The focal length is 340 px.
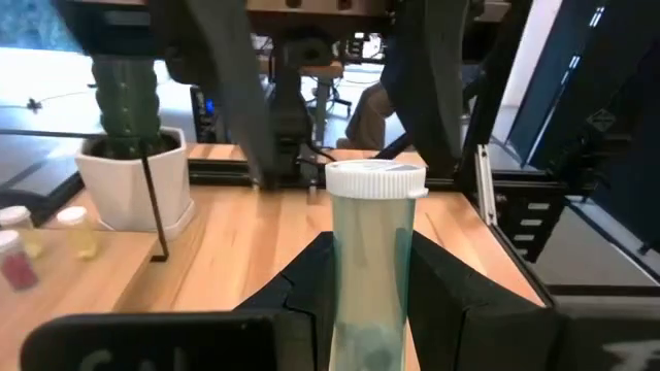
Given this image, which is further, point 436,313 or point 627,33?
point 627,33

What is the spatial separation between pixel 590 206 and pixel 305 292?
2807 millimetres

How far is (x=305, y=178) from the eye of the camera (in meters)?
0.647

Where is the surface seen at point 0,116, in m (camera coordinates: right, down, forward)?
(-2.763, -0.598, 2.754)

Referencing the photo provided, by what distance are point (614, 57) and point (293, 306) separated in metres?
2.894

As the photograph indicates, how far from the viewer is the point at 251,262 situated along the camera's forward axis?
0.471 meters

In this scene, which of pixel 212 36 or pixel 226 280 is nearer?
pixel 212 36

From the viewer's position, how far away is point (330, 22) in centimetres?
14.2

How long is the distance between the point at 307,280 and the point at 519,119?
3.426 metres

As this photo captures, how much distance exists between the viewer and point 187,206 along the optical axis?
0.527 m

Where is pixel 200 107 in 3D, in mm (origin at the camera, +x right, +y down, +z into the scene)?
(-889, -545, 2233)

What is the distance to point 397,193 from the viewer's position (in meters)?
0.090

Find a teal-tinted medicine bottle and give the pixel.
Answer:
[373,259]

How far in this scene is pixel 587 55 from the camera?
7.613 ft

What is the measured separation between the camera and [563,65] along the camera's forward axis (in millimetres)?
2502

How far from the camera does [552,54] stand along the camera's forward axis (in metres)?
2.632

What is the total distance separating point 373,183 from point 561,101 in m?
3.052

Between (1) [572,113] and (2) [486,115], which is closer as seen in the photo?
(2) [486,115]
